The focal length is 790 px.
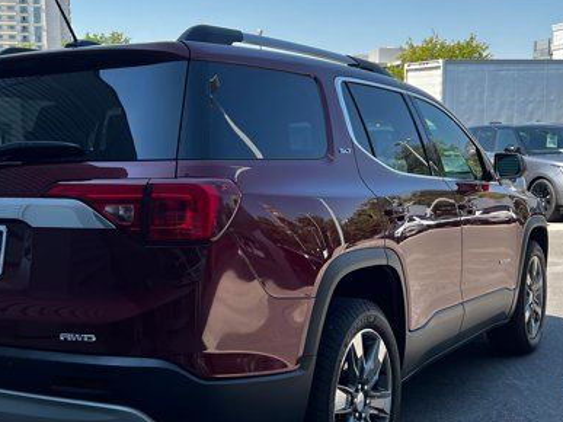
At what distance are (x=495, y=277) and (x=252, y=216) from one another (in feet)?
8.75

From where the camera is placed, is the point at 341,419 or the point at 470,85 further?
the point at 470,85

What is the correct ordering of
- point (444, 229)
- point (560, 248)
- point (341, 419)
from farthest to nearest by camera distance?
point (560, 248) → point (444, 229) → point (341, 419)

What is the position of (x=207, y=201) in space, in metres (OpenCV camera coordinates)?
(-0.23, -0.03, 2.47)

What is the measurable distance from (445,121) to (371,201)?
1652mm

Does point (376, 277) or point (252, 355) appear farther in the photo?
point (376, 277)

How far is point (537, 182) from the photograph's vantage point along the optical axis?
15226mm

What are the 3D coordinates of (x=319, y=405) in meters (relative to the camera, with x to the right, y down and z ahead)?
(0.14, 0.71, 2.88)

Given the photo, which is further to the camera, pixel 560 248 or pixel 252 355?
pixel 560 248

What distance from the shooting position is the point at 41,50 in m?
2.98

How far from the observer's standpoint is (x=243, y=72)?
2968mm

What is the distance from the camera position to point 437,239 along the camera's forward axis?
157 inches

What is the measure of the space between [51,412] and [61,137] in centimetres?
92

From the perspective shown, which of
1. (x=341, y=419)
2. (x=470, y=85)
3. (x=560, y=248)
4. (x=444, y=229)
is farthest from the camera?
(x=470, y=85)

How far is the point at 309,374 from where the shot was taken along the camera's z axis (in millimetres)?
2807

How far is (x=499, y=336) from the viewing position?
559cm

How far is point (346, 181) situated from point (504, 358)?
2935 mm

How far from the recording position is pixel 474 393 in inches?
187

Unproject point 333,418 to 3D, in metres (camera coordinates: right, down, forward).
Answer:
(0.20, 0.78, 2.95)

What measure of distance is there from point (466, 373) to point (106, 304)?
3.37 metres

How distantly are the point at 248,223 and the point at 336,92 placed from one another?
45.0 inches

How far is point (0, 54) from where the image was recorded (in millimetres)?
3164

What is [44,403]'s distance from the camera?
8.13 ft
